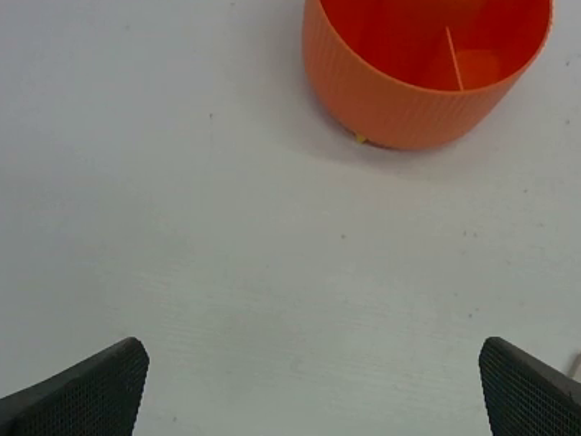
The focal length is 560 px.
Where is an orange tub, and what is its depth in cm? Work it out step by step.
Position in the image: (424, 26)
Opposite edges: (304, 41), (544, 41)
Apparent span = 544 - 304 = 240 px
Physical span ~ 14.5 cm
Depth = focal length * physical span / apparent span = 560 * 14.5 / 240 = 33.8 cm
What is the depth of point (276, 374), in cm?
35.4
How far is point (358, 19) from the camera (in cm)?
33.1
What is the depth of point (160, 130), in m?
0.380
